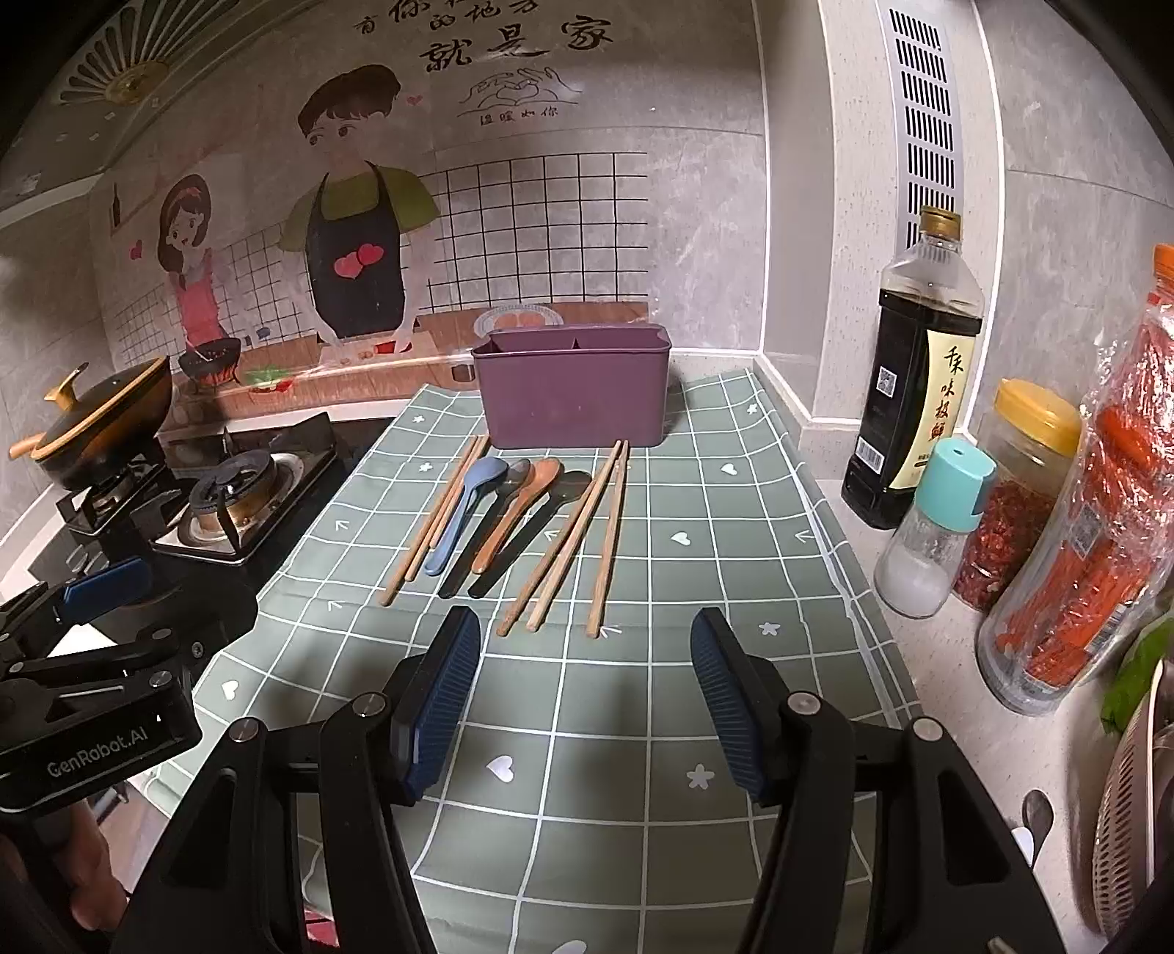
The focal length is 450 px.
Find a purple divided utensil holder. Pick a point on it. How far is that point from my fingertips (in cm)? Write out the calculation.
Where the fingertips would meet: at (589, 623), depth: about 12.9 cm
Purple divided utensil holder: at (556, 385), depth: about 41.8 cm
Ahead = object depth - fingertip depth = 41.8 - 12.9 = 28.9 cm
Right of the fingertips: about -2.9 cm
Down from the fingertips: about -14.3 cm
Distance = sqrt(ahead^2 + right^2 + down^2) = sqrt(28.9^2 + (-2.9)^2 + (-14.3)^2) = 32.4 cm
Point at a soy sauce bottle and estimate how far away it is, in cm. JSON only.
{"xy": [931, 299], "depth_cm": 22.4}
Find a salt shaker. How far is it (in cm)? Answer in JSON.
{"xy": [919, 564], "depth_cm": 23.6}
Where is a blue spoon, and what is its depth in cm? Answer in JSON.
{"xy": [486, 472], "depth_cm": 40.4}
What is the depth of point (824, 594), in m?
0.273
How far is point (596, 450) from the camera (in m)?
0.455
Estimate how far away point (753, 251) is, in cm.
46.2
